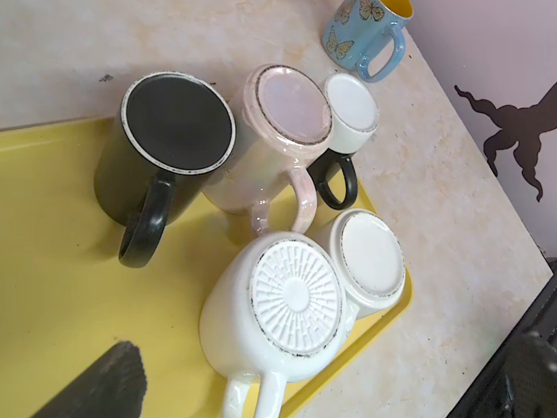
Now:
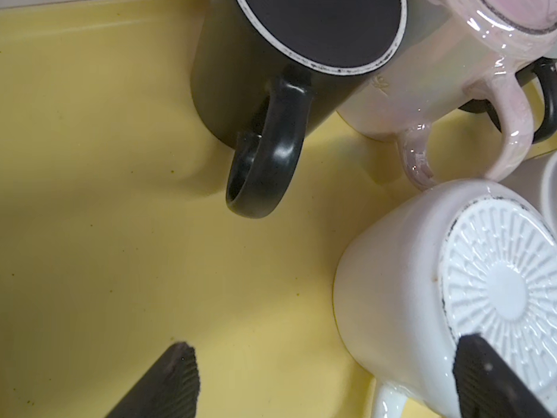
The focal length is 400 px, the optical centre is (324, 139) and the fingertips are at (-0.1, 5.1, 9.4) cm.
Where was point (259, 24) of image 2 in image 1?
[140, 148]
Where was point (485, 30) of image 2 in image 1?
[279, 144]
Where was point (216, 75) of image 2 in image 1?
[112, 178]
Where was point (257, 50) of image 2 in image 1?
[139, 163]
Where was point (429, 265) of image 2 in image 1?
[244, 281]
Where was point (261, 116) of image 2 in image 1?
[143, 202]
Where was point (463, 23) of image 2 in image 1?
[267, 141]
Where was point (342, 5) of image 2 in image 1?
[194, 134]
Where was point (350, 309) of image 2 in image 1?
[209, 332]
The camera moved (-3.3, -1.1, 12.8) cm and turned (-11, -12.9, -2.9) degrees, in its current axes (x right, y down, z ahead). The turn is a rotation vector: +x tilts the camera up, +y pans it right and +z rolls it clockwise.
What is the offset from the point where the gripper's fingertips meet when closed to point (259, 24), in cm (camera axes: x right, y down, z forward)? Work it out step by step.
In image 1: (140, 148)
Lens distortion: small, but non-square pixels can throw off triangulation
Depth ≈ 14.2 cm
Right of the camera ≈ -2.3 cm
Down from the camera ≈ -3.8 cm
Offset = (right, down, depth) - fingertips = (-2.3, -3.8, 14.2) - (-0.1, 5.1, 9.4) = (-2.2, -8.9, 4.8) cm
Between the fingers? no
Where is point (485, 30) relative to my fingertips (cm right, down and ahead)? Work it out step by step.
In image 1: (279, 144)
Lens distortion: small
With the camera's turn undone = (279, 144) rotated by (11, 12.9, 2.9) degrees = (371, 66)
Parallax in x = 371 - 485 = -114 px
Pixels from centre = 371 - 324 = 47 px
Depth = (focal length · move right - pixels from centre · move ahead) / parallax = (400 · (-3.3) - 47 · 12.8) / (-114) = (-1320 - 601.6) / (-114) = -1921.6 / (-114) = 16.9 cm
Right of the camera ≈ 6.8 cm
Down from the camera ≈ -4.3 cm
Offset = (right, down, depth) - fingertips = (6.8, -4.3, 16.9) - (-0.1, 5.1, 9.4) = (6.9, -9.4, 7.5) cm
Between the fingers? no
